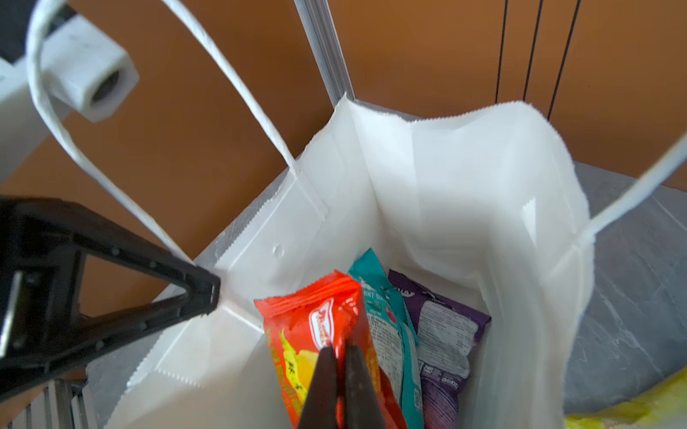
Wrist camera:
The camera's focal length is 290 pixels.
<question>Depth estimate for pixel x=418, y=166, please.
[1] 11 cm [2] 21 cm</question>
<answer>2</answer>
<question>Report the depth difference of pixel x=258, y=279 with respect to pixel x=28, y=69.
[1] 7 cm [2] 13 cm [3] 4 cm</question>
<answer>1</answer>
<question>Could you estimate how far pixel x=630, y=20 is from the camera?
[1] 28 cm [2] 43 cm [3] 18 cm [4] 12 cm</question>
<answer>1</answer>
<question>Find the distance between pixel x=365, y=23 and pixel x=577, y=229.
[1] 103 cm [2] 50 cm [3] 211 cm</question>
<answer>2</answer>
